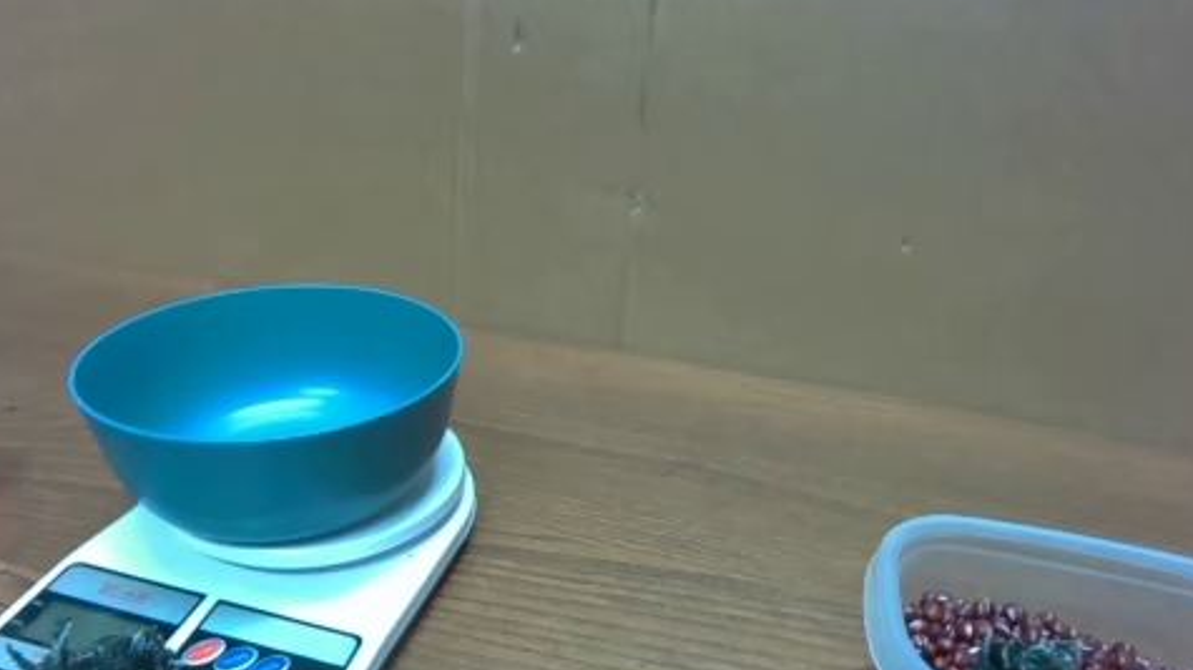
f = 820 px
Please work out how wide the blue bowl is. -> ~13.9 centimeters
